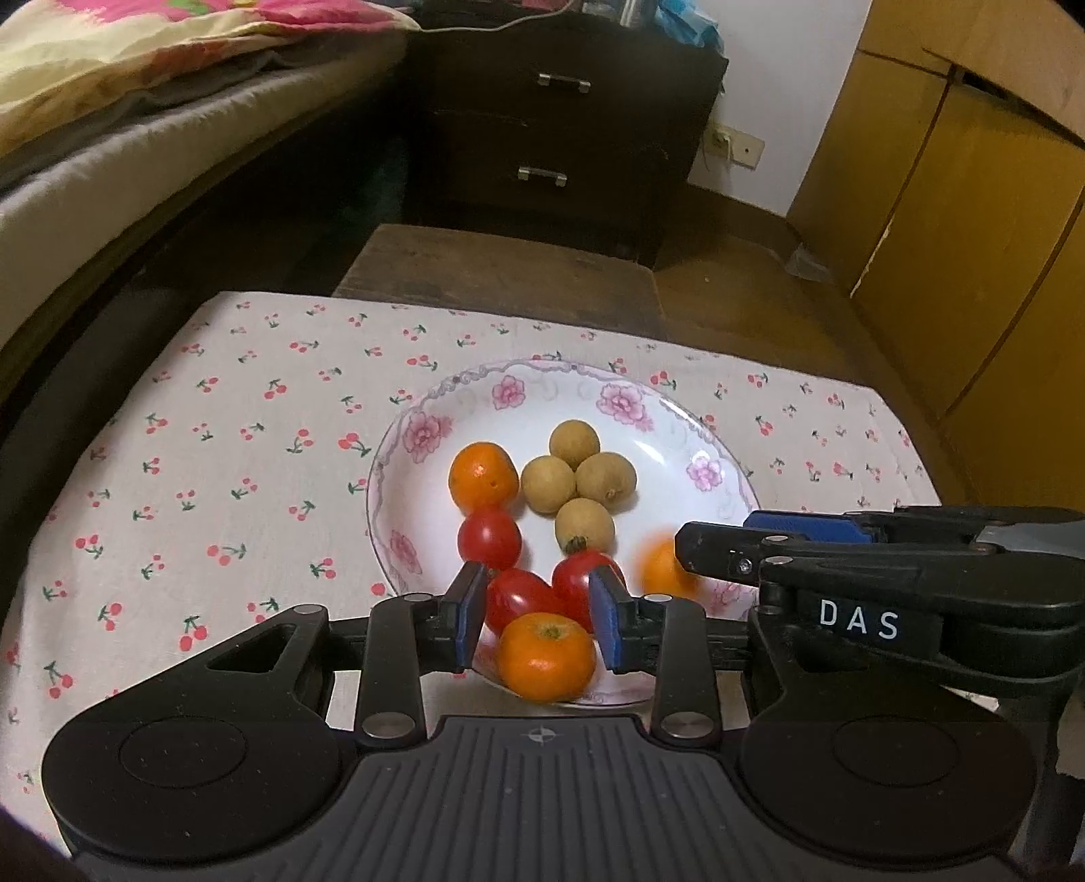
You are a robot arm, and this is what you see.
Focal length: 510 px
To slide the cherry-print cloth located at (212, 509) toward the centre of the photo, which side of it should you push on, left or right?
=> left
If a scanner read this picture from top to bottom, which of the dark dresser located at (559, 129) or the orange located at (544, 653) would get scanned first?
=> the dark dresser
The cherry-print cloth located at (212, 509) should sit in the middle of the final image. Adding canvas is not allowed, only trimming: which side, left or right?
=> right
